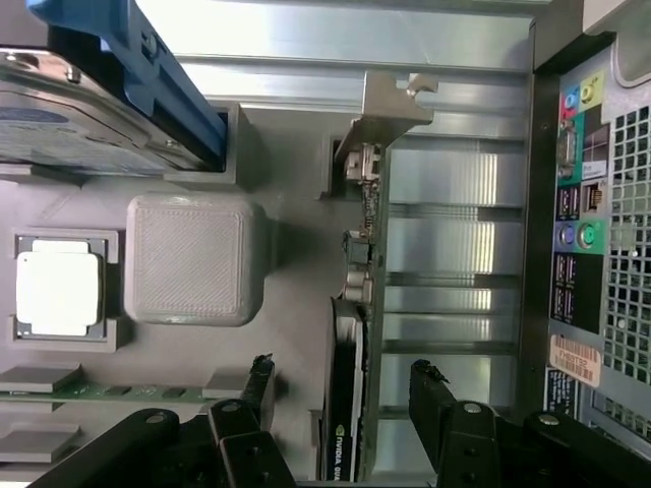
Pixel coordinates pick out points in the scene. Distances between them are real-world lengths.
A straight line from the spot at <159, 249> to the spot at <530, 362> would be 8.4 inches long.
Seen from the camera, the spot at <229, 339> lies at a depth of 8.9 inches.
Taking depth into account, the spot at <229, 339> and the spot at <622, 331> are 7.5 inches apart.
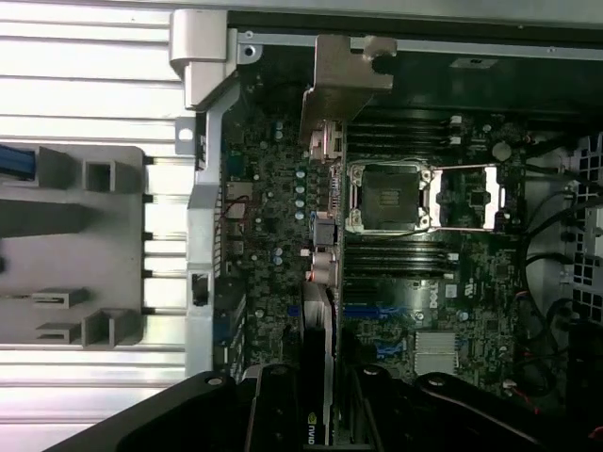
A straight line from the spot at <389, 213> to the spot at <527, 251> would be 5.8 inches long.
Seen from the camera, the spot at <203, 113> lies at a depth of 9.3 inches.
Taking depth into account, the spot at <203, 113> and the spot at <519, 135> are 12.7 inches apart.
